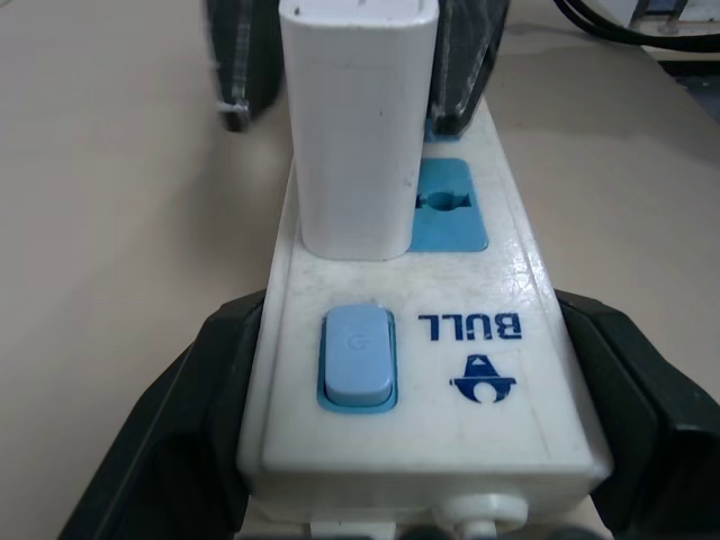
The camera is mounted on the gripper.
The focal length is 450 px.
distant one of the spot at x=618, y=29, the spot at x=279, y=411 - The spot at x=618, y=29.
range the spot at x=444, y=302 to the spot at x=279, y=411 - 4 centimetres.
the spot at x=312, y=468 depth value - 6 centimetres.
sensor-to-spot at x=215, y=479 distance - 6 centimetres.
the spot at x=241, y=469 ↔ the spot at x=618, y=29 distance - 28 centimetres.
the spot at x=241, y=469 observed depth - 6 centimetres.
